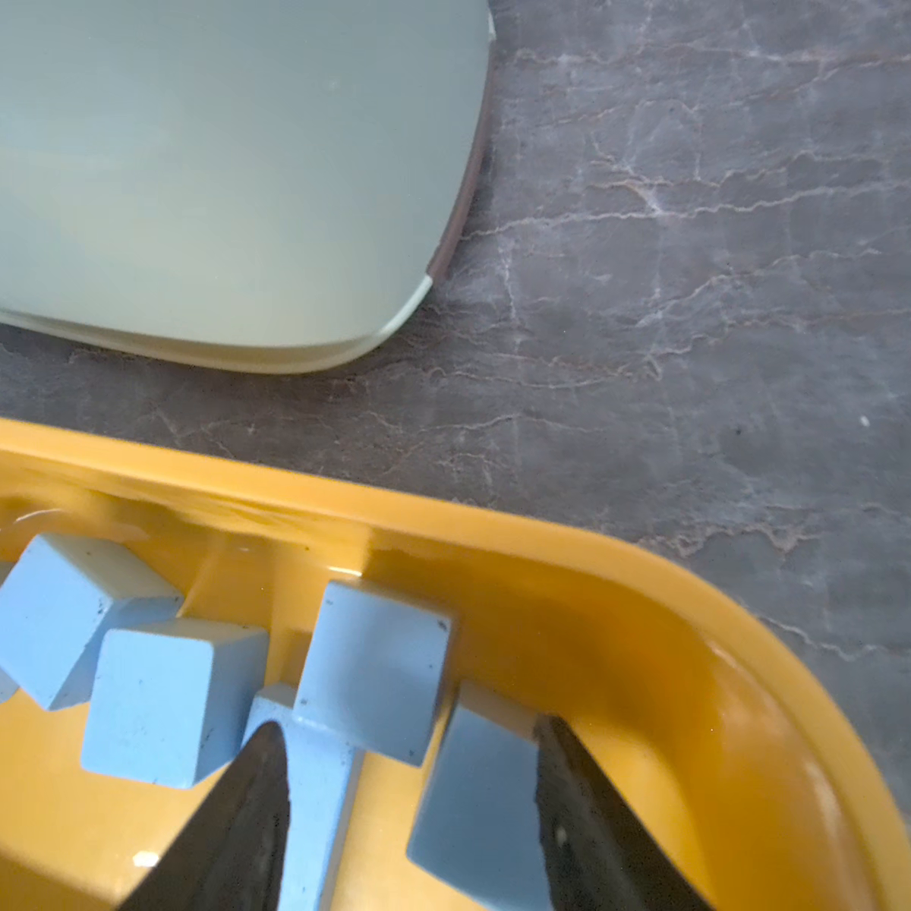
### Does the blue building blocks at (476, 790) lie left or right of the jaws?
Right, judging by the image.

